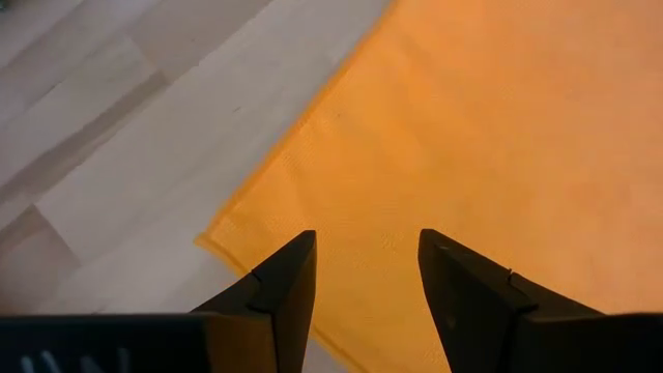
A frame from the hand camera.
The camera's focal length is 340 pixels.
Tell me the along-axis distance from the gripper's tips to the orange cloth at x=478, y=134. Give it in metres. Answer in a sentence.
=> Along the tool axis, the orange cloth at x=478, y=134 sits beyond the tool tip by 0.098 metres.
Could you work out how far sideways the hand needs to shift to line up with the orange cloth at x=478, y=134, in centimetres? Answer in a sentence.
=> The sideways correction needed to align the end effector with the orange cloth at x=478, y=134 is 7.3 centimetres right.
